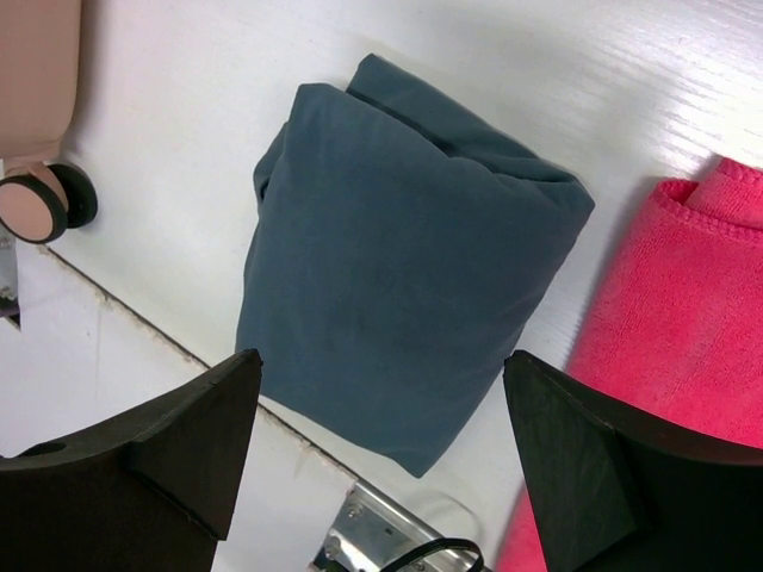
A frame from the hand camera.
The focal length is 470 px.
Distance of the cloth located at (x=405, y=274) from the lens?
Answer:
9.4 in
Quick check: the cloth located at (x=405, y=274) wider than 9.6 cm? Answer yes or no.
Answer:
yes
